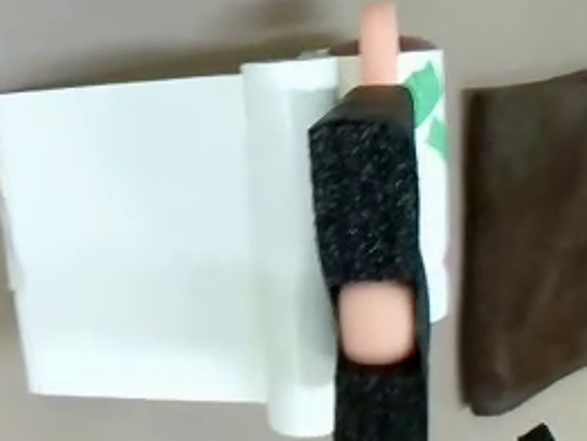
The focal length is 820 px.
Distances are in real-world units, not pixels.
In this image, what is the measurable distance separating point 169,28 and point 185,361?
0.385ft

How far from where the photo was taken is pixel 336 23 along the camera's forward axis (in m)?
0.327

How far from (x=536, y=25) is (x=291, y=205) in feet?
0.808

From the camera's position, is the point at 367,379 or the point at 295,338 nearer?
the point at 367,379

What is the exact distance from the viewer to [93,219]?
0.812ft

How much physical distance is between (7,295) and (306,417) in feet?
0.354

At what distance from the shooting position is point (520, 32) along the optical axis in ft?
1.308

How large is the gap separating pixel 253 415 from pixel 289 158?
14.9 cm

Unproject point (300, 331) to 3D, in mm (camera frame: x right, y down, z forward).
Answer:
(2, 31, 228)

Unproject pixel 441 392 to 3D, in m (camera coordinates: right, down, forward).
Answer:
(0.075, 0.086, 0.398)

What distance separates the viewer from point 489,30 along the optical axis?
38.4 cm

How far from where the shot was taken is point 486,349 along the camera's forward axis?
0.401 metres

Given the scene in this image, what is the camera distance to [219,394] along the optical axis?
0.250m

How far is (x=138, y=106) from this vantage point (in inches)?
9.34

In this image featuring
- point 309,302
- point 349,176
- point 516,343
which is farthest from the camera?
point 516,343

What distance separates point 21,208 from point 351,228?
0.451 feet

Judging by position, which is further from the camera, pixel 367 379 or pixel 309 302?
pixel 309 302

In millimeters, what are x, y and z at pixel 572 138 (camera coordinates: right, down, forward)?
(149, -43, 416)

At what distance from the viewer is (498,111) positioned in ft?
1.248

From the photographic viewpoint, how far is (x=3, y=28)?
0.247m

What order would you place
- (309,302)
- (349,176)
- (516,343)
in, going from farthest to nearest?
1. (516,343)
2. (309,302)
3. (349,176)

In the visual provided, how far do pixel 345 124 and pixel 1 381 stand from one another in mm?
171
